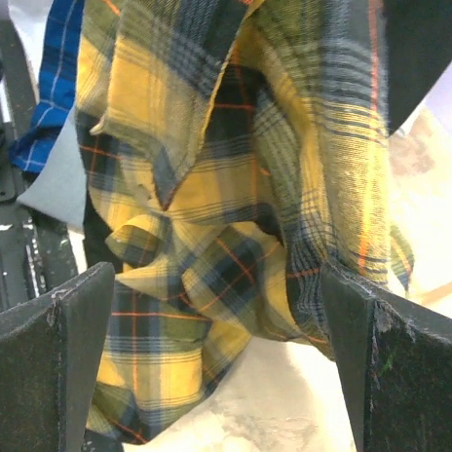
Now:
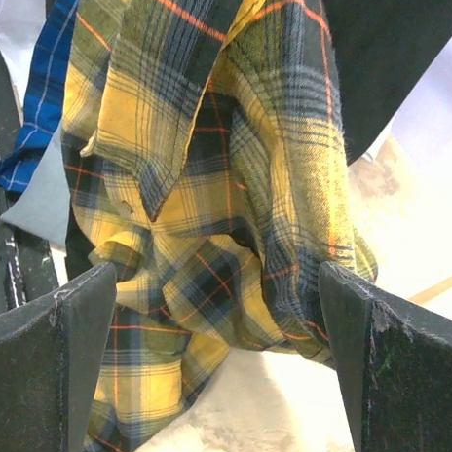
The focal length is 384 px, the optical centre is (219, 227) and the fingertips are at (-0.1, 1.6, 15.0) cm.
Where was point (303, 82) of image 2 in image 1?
[344, 60]
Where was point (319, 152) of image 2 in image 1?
[357, 146]
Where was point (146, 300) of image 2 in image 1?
[165, 287]
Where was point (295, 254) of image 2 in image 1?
[327, 255]
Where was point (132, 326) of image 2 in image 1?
[151, 313]
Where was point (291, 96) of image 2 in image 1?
[329, 77]
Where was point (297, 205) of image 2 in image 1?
[331, 202]
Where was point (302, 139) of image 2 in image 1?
[339, 129]
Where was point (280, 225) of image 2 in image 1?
[310, 222]
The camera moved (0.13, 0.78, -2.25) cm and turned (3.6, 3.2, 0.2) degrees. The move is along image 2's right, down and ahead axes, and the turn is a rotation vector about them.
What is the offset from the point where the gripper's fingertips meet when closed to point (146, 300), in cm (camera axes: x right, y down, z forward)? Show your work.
Match in image 1: (165, 287)
Lens distortion: small
With the camera's turn undone = (165, 287) rotated by (-3.6, -3.2, -0.2) degrees = (142, 313)
Parallax in y = 313 - 300 = 13 px
Pixels from centre = 313 - 227 = 86 px
Depth = (focal length * move down - pixels from centre * move ahead) / parallax = (384 * 0.78 - 86 * (-2.25)) / 13 = (299.52 - (-193.5)) / 13 = 493.02 / 13 = 37.9 cm
Right of the camera = (x - centre x) * depth / focal length = (146 - 219) * 37.9 / 384 = -7.2 cm
Down from the camera = (y - centre y) * depth / focal length = (300 - 227) * 37.9 / 384 = 7.2 cm
From the fingertips = (right, down, depth) - fingertips = (-7.2, 7.2, 37.9) - (-0.1, 1.6, 15.0) = (-7.1, 5.6, 22.9) cm
Is that point where the fingertips would close? no
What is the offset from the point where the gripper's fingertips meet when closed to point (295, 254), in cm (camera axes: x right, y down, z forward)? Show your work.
Match in image 1: (327, 255)
Lens distortion: small
With the camera's turn undone = (327, 255) rotated by (-3.6, -3.2, -0.2) degrees = (305, 279)
Parallax in y = 279 - 254 = 25 px
Pixels from centre = 279 - 227 = 52 px
Depth = (focal length * move down - pixels from centre * move ahead) / parallax = (384 * 0.78 - 52 * (-2.25)) / 25 = (299.52 - (-117)) / 25 = 416.52 / 25 = 16.7 cm
Right of the camera = (x - centre x) * depth / focal length = (295 - 219) * 16.7 / 384 = 3.3 cm
Down from the camera = (y - centre y) * depth / focal length = (254 - 227) * 16.7 / 384 = 1.2 cm
From the fingertips = (right, down, depth) - fingertips = (3.3, 1.2, 16.7) - (-0.1, 1.6, 15.0) = (3.4, -0.4, 1.7) cm
Is that point where the fingertips would close? maybe
